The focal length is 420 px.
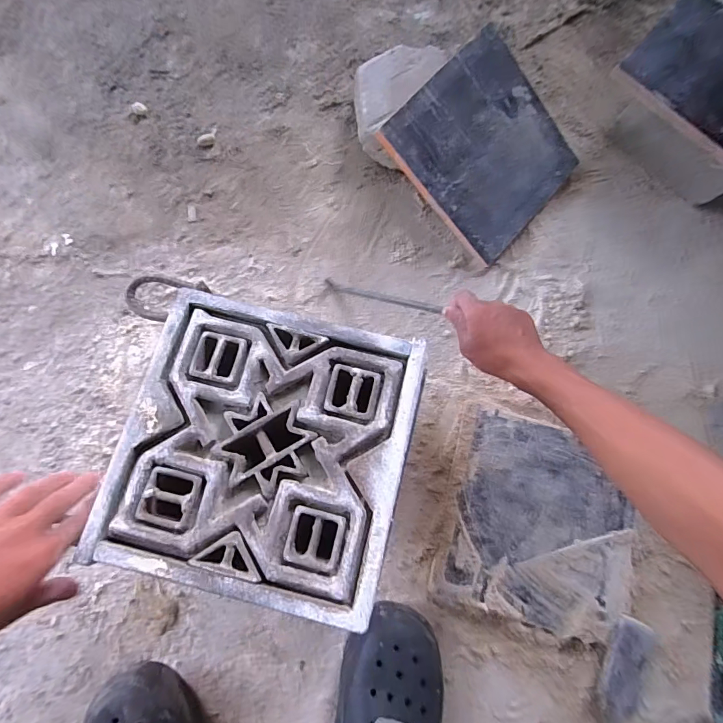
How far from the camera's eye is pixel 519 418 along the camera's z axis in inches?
22.96

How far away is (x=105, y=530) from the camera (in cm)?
32.4

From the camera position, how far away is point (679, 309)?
0.641 m

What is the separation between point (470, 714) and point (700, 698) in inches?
11.81

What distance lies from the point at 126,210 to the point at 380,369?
0.519 metres

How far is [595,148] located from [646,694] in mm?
795

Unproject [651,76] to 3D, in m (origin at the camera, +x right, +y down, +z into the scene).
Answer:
(0.404, -0.397, 0.582)

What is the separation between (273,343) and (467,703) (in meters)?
0.502

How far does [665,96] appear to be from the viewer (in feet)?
1.894

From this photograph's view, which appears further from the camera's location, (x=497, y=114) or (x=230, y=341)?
(x=497, y=114)

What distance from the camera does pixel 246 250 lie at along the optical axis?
633 mm

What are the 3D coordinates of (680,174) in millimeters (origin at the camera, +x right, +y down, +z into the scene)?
(492, -288, 645)

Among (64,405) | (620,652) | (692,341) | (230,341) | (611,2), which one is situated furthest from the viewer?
(611,2)

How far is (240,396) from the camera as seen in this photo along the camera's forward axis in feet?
1.151

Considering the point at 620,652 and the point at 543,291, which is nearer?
the point at 620,652

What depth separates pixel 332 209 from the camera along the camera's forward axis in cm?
64.7

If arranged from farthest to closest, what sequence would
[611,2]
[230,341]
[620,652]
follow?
1. [611,2]
2. [620,652]
3. [230,341]

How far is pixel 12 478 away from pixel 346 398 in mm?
287

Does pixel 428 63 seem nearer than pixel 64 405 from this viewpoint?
No

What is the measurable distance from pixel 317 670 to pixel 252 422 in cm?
36.2

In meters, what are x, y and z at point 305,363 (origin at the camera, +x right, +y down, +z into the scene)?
(-0.049, 0.001, 0.363)

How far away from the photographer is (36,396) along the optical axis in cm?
57.1

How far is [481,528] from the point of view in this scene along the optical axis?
1.796 feet
